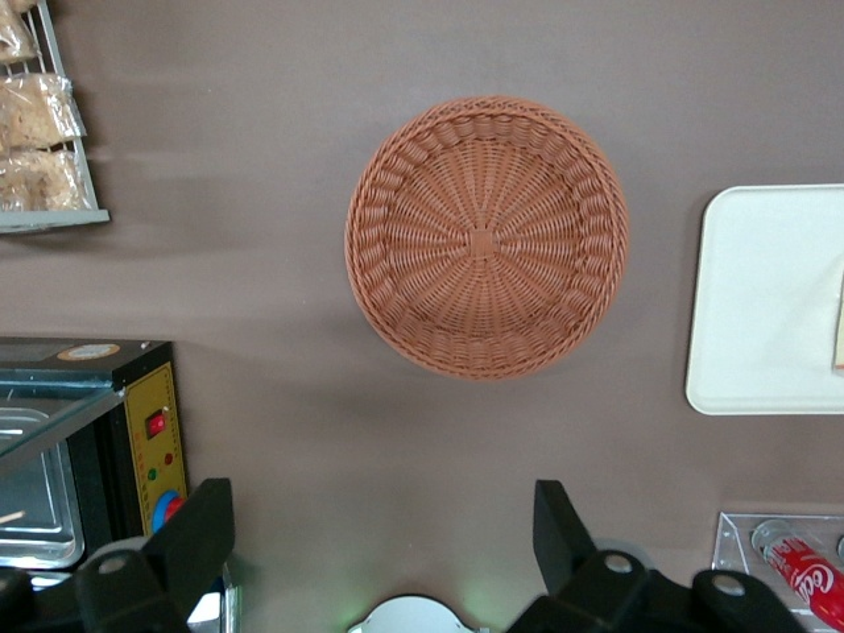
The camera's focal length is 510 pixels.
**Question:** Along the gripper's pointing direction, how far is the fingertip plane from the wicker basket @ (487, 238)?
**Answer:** 16.7 in

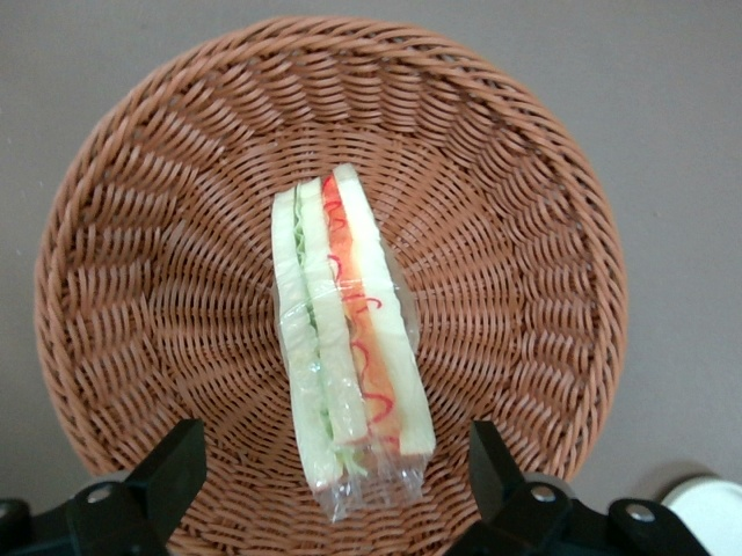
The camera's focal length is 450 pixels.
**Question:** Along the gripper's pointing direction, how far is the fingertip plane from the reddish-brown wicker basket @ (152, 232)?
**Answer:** 4.1 in

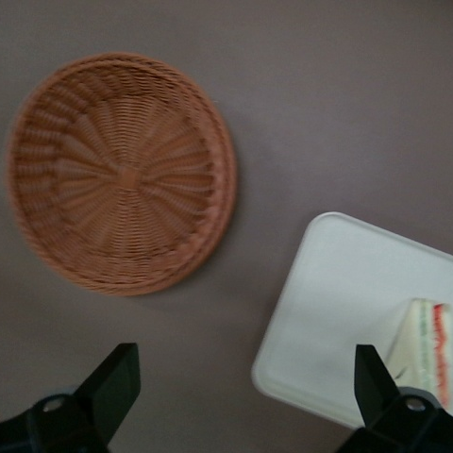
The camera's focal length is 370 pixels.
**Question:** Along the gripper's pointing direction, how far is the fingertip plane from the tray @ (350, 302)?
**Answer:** 12.4 in

